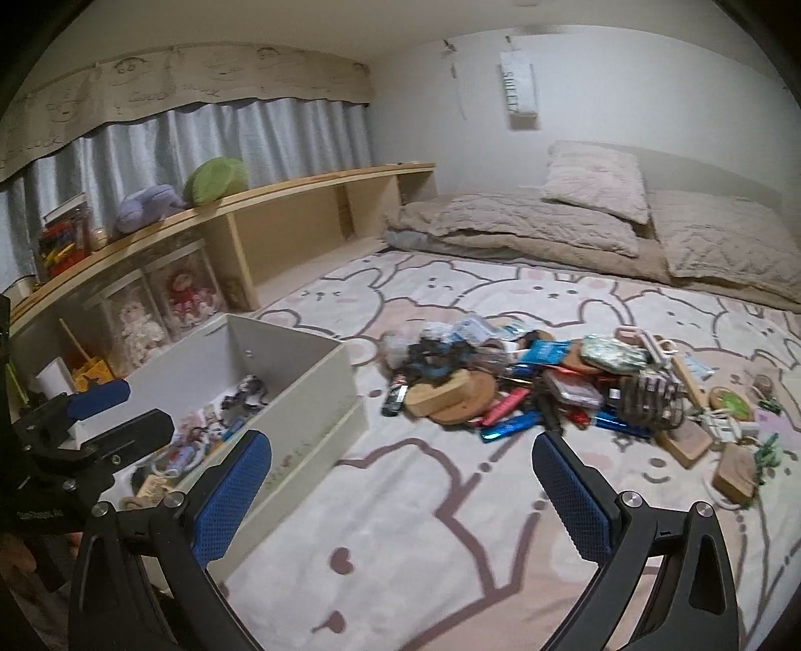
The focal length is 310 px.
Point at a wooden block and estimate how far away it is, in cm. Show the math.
Position in the image: (424, 398)
Edge pixels: (404, 405), (469, 383)
Size in the image = sqrt((469 - 404)^2 + (405 - 383)^2) = 69 px
Physical size ≈ 8.6 cm
Distance from the camera = focal length * physical size / size in the image = 310 * 8.6 / 69 = 38.6 cm
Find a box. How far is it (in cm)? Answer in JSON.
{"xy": [313, 419], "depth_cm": 28.6}
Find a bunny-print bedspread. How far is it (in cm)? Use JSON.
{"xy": [432, 541], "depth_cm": 23.6}
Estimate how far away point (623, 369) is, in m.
0.340
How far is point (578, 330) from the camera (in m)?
0.506
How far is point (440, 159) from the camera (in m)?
1.231
